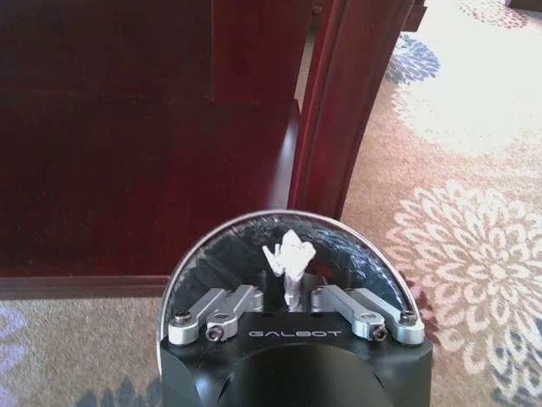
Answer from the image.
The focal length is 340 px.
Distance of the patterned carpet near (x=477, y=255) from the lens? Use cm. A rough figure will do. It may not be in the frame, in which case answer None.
The distance from the camera to the patterned carpet near (x=477, y=255) comes out to 68 centimeters.
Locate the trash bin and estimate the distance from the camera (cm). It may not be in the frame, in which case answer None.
(x=211, y=255), 33 centimeters
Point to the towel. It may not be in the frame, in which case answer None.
None
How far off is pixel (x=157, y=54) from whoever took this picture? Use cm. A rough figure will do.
Along the camera's viewing axis, pixel (x=157, y=54) is 67 centimeters out.
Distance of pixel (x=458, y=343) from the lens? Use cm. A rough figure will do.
The range from the camera to pixel (x=458, y=343) is 56 centimeters.
